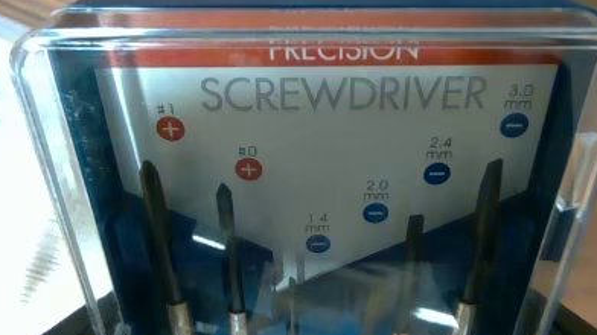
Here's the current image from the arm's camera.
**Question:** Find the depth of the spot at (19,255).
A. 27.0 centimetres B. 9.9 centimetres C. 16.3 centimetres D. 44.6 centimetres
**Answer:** A

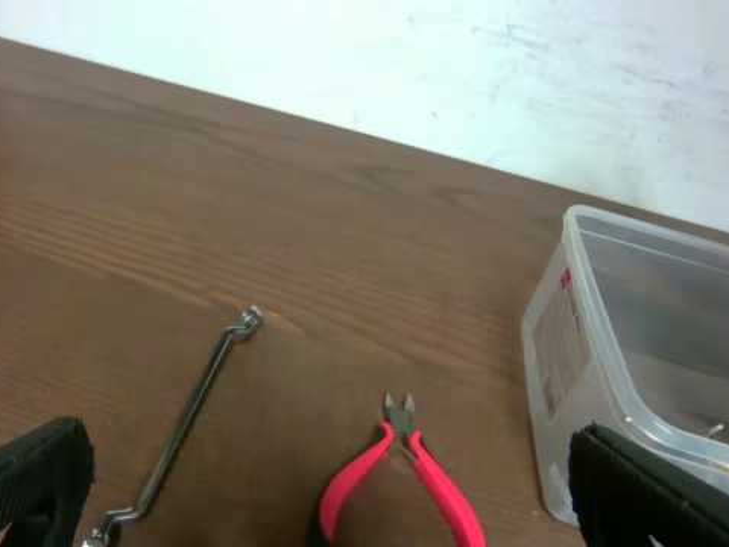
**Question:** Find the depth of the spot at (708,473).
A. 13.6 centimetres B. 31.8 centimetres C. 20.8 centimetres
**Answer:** C

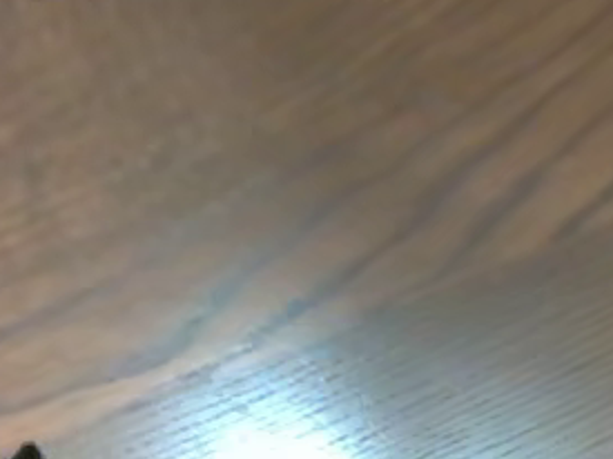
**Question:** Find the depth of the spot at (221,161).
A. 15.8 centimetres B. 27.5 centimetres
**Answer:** B

